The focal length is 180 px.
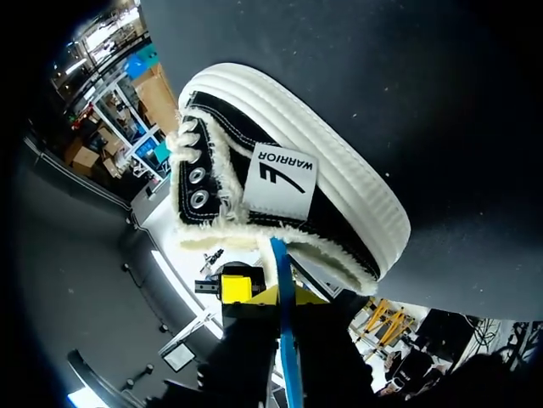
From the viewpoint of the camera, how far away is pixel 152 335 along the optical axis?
2252 mm

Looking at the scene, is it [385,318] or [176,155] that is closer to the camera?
[176,155]

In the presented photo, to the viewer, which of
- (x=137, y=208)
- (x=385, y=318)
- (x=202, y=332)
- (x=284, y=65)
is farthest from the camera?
(x=137, y=208)

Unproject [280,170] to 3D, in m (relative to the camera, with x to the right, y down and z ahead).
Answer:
(-0.001, -0.024, 0.091)

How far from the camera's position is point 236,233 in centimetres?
8.6

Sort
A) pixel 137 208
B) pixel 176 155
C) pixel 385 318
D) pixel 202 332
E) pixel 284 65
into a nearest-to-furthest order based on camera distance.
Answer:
pixel 284 65
pixel 176 155
pixel 385 318
pixel 202 332
pixel 137 208

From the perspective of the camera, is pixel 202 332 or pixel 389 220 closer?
pixel 389 220

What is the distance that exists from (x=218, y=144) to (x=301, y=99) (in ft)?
0.202

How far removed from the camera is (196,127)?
0.113m

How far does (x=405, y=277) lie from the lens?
5.60 inches

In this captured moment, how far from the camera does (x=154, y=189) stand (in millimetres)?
3599

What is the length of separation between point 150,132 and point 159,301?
3510mm

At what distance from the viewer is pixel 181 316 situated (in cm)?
295.1

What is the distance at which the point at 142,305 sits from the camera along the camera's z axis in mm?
2590

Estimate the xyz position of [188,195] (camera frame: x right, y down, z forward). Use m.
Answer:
(-0.053, -0.012, 0.090)

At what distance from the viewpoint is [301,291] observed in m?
0.100

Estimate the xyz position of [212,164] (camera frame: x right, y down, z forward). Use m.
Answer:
(-0.043, -0.032, 0.100)

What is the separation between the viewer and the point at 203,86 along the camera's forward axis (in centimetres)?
10.4

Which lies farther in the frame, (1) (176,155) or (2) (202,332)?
(2) (202,332)

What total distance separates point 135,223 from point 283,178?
4.938 m

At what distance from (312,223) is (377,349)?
3.229 meters

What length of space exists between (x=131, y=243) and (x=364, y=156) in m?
4.952
